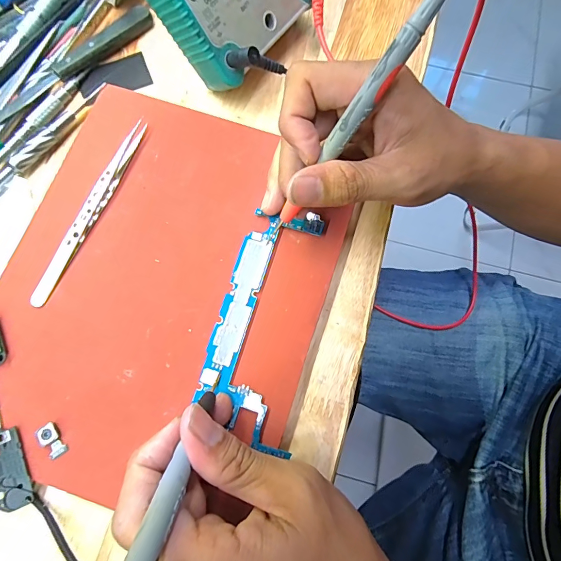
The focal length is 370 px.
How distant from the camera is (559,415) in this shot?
307mm

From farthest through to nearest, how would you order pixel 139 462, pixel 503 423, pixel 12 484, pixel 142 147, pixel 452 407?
pixel 452 407 → pixel 503 423 → pixel 142 147 → pixel 12 484 → pixel 139 462

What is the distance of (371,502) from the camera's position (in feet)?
1.411

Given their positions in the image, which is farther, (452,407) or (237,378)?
(452,407)

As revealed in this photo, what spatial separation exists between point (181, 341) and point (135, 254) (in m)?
0.064

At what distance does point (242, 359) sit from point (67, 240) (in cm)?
13.3

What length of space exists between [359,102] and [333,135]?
1.9 cm

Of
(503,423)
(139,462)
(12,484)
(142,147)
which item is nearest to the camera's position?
(139,462)

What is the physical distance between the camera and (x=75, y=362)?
0.218 m

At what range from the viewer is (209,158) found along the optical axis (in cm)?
24.8

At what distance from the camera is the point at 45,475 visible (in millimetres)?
204

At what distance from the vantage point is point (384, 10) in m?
0.295

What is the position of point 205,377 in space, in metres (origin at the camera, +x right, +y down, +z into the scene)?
(-0.043, 0.056, 0.213)

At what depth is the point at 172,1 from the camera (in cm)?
21.1

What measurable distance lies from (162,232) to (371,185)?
132 millimetres

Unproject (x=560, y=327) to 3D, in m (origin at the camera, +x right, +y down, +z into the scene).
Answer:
(0.278, 0.047, 0.367)

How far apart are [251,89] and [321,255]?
141 mm

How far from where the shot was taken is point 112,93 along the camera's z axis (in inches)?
10.37

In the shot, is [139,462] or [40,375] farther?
[40,375]

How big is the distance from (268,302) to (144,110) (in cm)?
16.2

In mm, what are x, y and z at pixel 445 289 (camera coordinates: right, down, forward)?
(171, 10, 382)

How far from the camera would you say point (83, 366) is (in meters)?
0.218

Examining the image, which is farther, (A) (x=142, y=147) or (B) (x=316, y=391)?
(A) (x=142, y=147)
